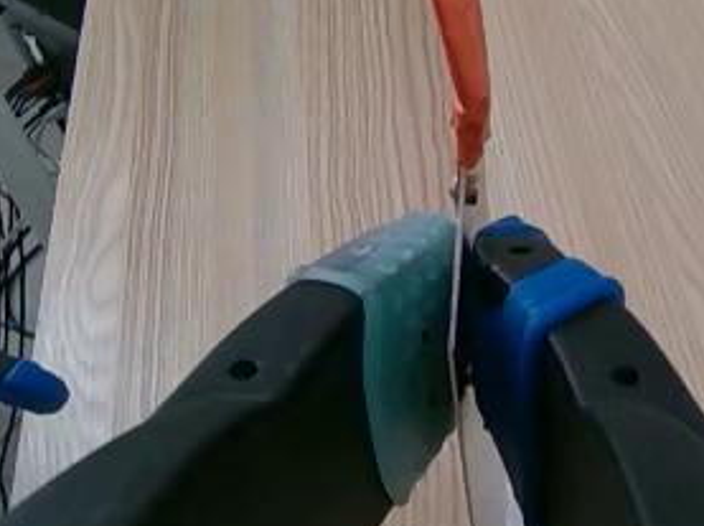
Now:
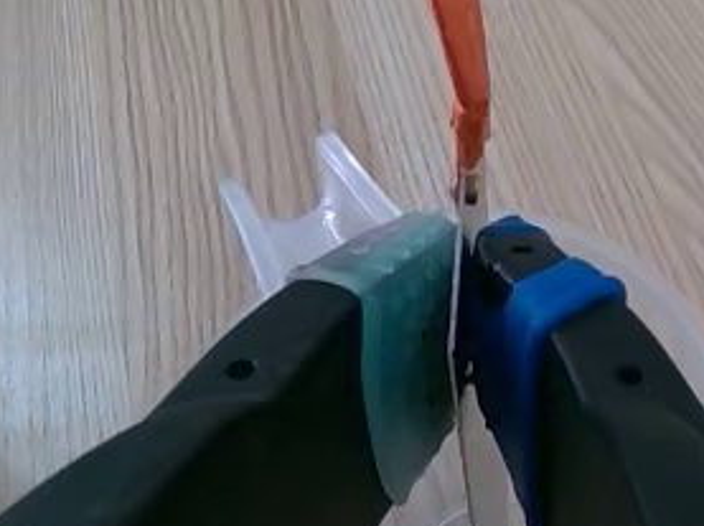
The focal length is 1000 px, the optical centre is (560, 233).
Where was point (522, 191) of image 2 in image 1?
hidden
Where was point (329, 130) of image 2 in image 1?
hidden
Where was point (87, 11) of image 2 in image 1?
[309, 248]
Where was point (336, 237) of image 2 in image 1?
hidden
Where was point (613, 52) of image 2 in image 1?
out of view
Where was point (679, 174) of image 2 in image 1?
out of view
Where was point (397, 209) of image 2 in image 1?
hidden
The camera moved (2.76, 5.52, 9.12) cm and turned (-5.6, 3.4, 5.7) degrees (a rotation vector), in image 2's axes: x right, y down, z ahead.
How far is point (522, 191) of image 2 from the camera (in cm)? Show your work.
Match in image 1: hidden, so can't triangulate
Depth by eye ≈ 30.1 cm
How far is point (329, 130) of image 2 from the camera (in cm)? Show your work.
Match in image 1: hidden, so can't triangulate
Depth by eye ≈ 31.9 cm
